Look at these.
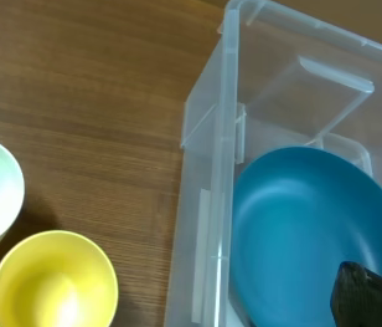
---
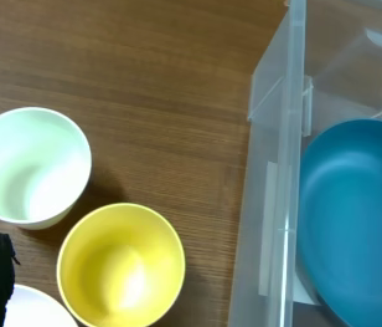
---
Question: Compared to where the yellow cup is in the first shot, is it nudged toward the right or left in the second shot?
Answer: right

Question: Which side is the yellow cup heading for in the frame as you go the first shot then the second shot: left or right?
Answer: right

